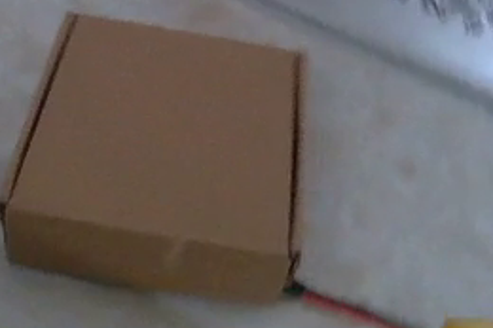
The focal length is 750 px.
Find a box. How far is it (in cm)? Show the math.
Pixel: (156, 167)
Endpoints: (22, 135), (298, 184)
Size in pixels = √((298 − 22)² + (184 − 135)²) = 280 px
True size ≈ 15.3 cm
Distance from the camera = focal length × true size ÷ size in pixels = 750 × 15.3 ÷ 280 = 41.0 cm
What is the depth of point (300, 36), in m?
0.575
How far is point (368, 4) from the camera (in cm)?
58.6
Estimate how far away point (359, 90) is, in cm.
54.3
